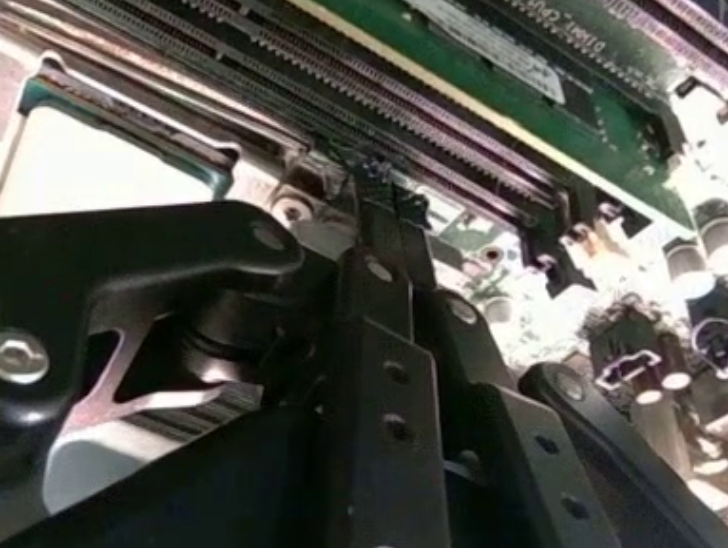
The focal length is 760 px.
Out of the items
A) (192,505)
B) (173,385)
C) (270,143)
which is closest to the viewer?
(192,505)

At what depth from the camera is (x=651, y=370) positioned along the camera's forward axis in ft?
0.59

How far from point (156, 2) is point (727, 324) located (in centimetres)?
13.0

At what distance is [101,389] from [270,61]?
0.220ft

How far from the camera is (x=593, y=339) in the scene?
0.19m

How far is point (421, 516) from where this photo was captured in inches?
2.83

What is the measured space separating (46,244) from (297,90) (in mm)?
62

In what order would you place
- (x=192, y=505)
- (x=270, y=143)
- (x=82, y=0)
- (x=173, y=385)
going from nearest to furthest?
(x=192, y=505) → (x=173, y=385) → (x=82, y=0) → (x=270, y=143)

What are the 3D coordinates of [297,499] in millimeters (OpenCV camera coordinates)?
(-7, 23, 76)

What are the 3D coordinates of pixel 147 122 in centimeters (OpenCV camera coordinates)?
(-4.2, -2.9, 14.3)

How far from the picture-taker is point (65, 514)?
64mm

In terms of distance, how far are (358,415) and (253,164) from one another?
0.256 feet

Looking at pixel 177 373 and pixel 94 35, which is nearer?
pixel 177 373

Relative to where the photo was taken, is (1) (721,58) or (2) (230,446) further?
(1) (721,58)

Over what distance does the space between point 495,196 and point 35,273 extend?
0.09 m

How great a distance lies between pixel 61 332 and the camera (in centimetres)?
7.6

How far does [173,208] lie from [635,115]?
0.262ft

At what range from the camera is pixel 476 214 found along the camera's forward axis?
0.15 metres

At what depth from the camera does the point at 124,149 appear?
14.2 cm

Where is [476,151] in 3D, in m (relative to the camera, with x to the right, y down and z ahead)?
(0.021, -0.023, 0.142)

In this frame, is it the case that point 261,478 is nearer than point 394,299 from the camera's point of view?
Yes

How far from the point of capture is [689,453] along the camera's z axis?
182 millimetres

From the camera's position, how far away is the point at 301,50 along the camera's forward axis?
129 mm
